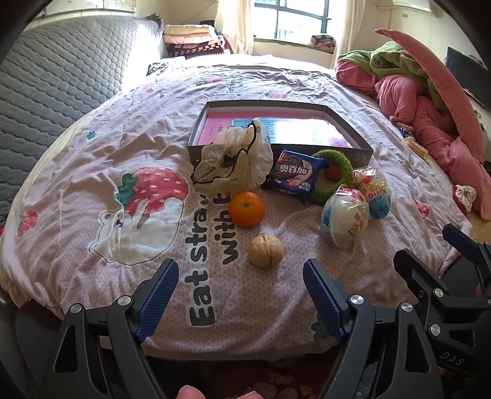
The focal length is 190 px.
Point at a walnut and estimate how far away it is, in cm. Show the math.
Pixel: (265, 250)
Edge pixels: (249, 251), (283, 251)
Span in the image = 283 − 249 = 34 px
Actual span ≈ 3.1 cm
Depth = focal length × actual span ÷ span in the image = 190 × 3.1 ÷ 34 = 17.3 cm
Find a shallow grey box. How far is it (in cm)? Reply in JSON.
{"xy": [362, 153], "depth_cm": 25.5}
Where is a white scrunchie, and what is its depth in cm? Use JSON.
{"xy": [236, 160], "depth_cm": 20.1}
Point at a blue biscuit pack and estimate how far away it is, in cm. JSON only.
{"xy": [296, 175], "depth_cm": 21.6}
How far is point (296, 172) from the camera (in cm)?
21.8
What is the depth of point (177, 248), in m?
0.182
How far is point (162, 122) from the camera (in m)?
0.349
